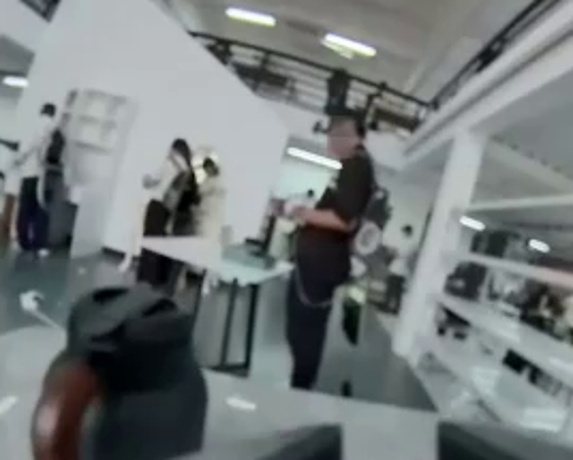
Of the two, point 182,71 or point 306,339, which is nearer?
point 306,339

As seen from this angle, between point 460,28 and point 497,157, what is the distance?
295.3 centimetres

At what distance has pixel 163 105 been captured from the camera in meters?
3.810

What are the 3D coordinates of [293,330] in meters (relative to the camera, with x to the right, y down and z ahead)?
(0.025, 0.522, 1.650)

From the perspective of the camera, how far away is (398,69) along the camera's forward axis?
25.163 feet

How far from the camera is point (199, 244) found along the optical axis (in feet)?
6.462

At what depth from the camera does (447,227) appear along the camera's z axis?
8.950ft

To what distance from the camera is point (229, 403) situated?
1.680 ft

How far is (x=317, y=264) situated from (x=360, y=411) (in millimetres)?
1023

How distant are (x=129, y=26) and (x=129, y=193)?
2.084 meters

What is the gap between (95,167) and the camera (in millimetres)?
3701

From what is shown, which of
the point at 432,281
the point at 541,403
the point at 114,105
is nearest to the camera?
the point at 541,403

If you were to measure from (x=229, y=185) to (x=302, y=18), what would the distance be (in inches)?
230.40

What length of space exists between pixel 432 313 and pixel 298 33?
25.607 ft

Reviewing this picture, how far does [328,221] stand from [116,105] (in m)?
3.429

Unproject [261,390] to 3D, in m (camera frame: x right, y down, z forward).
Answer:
(-0.057, 0.297, 0.573)

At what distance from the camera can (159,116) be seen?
150.31 inches

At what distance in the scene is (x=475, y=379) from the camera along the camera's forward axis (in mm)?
1677

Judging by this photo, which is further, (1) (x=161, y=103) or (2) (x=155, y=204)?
(1) (x=161, y=103)

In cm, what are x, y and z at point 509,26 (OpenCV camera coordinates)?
(219.7, -228.9, 262.1)

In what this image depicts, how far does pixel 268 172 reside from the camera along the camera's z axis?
12.629 feet

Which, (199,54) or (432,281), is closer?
(432,281)

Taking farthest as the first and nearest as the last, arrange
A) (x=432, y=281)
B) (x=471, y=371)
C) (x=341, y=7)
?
1. (x=341, y=7)
2. (x=432, y=281)
3. (x=471, y=371)
